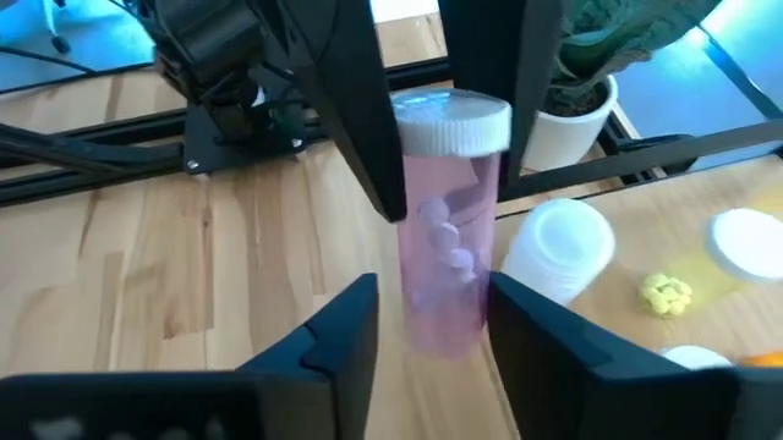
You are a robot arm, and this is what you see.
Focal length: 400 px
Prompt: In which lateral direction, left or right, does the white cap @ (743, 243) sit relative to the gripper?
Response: right

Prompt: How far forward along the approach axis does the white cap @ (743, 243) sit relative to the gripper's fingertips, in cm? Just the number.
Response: 3.0

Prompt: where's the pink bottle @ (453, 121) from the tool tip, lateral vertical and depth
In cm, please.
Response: 0.0 right, then 4.6 up, then 1.4 back

